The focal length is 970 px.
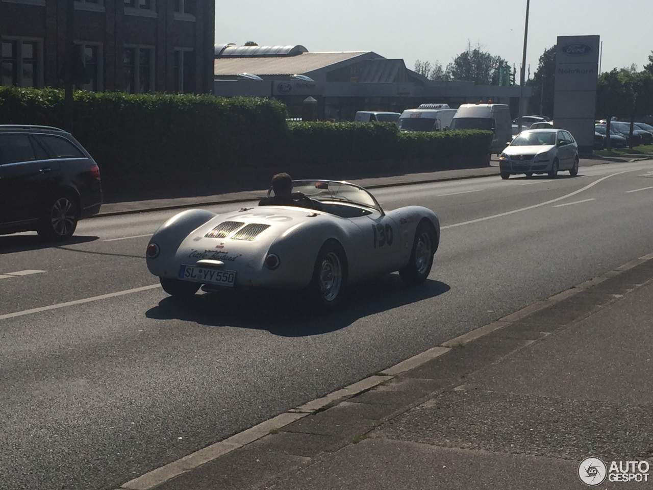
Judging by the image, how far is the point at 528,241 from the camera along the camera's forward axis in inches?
599

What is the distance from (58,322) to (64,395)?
237 cm

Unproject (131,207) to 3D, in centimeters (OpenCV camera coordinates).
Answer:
(-414, -80, 2056)

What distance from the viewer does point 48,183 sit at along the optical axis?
47.1 ft

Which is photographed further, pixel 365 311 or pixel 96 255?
pixel 96 255

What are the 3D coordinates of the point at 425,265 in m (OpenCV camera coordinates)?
(1.11, 0.23, 10.86)

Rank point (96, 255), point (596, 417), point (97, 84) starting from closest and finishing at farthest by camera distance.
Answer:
point (596, 417)
point (96, 255)
point (97, 84)

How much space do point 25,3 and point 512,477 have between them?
29.4 m

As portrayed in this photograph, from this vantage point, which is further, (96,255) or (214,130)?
(214,130)

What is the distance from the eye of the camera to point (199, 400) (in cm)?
609

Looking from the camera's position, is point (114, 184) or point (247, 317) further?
point (114, 184)

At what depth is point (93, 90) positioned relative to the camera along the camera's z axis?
33781 millimetres

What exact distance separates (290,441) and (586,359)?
2652 millimetres

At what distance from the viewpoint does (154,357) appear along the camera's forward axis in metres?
7.22

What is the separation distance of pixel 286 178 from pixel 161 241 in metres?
1.46

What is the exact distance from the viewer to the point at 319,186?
10062 millimetres

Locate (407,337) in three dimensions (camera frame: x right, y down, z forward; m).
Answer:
(0.69, 0.78, 8.17)

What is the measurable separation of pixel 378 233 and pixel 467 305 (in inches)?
45.3

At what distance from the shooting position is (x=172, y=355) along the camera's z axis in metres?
7.27

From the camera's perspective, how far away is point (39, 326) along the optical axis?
8.19 meters

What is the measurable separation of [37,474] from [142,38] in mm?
32466

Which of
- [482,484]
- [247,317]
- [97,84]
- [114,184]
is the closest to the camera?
[482,484]

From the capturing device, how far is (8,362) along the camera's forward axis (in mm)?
6949
